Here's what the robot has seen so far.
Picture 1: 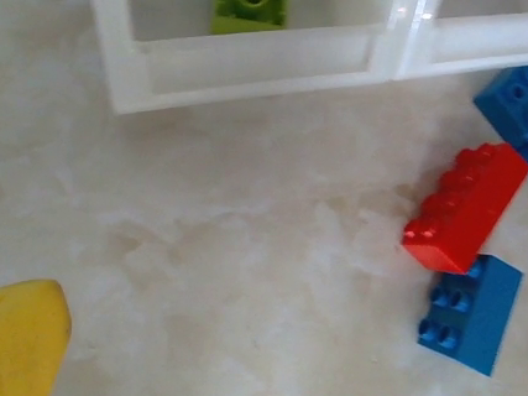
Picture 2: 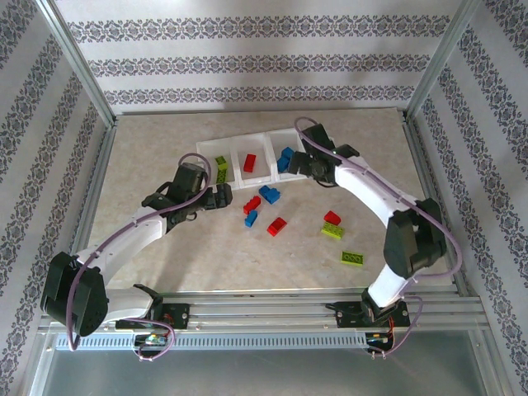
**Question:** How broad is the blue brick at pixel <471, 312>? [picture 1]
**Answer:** 3.4 centimetres

